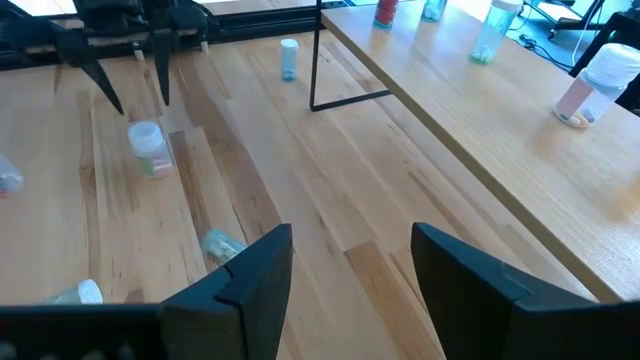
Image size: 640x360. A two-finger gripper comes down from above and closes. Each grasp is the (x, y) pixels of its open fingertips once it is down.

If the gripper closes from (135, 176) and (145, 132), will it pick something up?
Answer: Yes

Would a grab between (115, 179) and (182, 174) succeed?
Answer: No

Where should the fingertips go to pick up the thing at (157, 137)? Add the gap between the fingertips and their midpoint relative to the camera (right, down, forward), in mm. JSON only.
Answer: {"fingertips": [[126, 160], [176, 145]], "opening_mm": 53, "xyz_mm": [-198, -32, 364]}

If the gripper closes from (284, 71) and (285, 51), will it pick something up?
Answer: Yes

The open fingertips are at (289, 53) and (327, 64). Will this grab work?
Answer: No

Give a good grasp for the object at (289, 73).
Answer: [[275, 60], [302, 62]]

